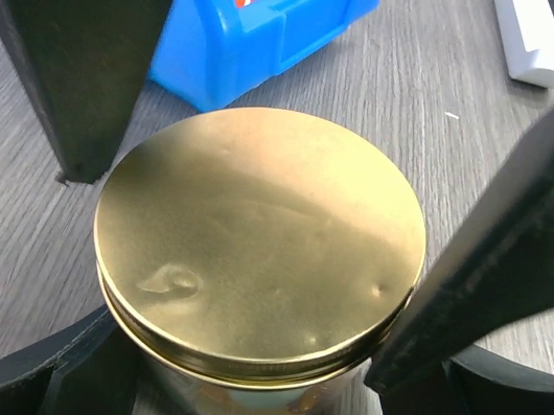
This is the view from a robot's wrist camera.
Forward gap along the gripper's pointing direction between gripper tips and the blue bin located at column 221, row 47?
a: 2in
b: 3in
b
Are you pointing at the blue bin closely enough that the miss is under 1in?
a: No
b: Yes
a
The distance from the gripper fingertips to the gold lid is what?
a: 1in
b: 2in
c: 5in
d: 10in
b
